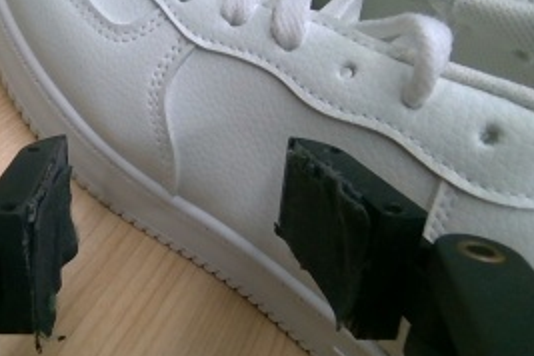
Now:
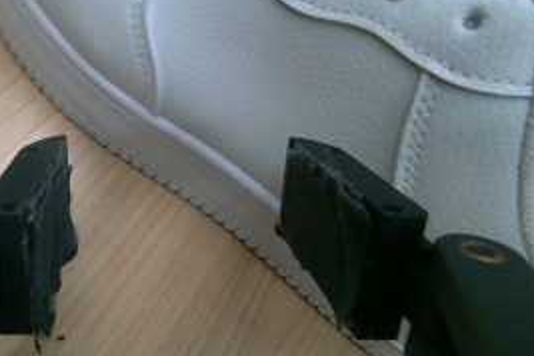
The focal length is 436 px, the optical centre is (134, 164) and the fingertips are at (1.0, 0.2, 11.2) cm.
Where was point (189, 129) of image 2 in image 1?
[206, 208]
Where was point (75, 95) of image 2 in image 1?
[90, 168]
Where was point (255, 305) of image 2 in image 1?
out of view
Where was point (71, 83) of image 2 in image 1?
[86, 157]
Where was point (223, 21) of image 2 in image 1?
[241, 111]
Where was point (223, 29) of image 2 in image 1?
[241, 118]
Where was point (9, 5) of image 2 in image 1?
[23, 79]
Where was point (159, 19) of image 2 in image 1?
[177, 106]
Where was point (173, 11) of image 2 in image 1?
[191, 99]
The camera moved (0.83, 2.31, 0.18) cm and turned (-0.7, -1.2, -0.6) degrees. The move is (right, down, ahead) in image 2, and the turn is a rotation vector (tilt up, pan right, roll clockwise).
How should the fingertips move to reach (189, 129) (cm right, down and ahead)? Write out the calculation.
In image 1: (206, 208)
Lens distortion: small
Corrected for the turn = (206, 208) rotated by (0.7, 1.2, 0.6) degrees = (215, 204)
Disparity in y = 204 - 129 = 75 px
Pixels from centre = 204 - 164 = 40 px
Depth = (focal length * move down - pixels from centre * move ahead) / disparity = (436 * 2.31 - 40 * 0.18) / 75 = (1007.16 - 7.2) / 75 = 999.96 / 75 = 13.3 cm
Right of the camera = (x - centre x) * depth / focal length = (189 - 134) * 13.3 / 436 = 1.7 cm
Down from the camera = (y - centre y) * depth / focal length = (129 - 164) * 13.3 / 436 = -1.1 cm
Offset = (right, down, depth) - fingertips = (1.7, -1.1, 13.3) - (1.0, 0.2, 11.2) = (0.7, -1.3, 2.1) cm
Would closing now pinch that exact spot? no
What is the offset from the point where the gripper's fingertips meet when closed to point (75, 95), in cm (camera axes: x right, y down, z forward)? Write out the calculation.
In image 1: (90, 168)
Lens distortion: small
Corrected for the turn = (90, 168) rotated by (0.7, 1.2, 0.6) degrees = (99, 162)
Disparity in y = 162 - 95 = 67 px
Pixels from centre = 162 - 164 = -2 px
Depth = (focal length * move down - pixels from centre * move ahead) / disparity = (436 * 2.31 - (-2) * 0.18) / 67 = (1007.16 - (-0.36)) / 67 = 1007.52 / 67 = 15.0 cm
Right of the camera = (x - centre x) * depth / focal length = (75 - 134) * 15.0 / 436 = -2.0 cm
Down from the camera = (y - centre y) * depth / focal length = (95 - 164) * 15.0 / 436 = -2.4 cm
Offset = (right, down, depth) - fingertips = (-2.0, -2.4, 15.0) - (1.0, 0.2, 11.2) = (-3.0, -2.6, 3.8) cm
Would closing now pinch that exact spot? no
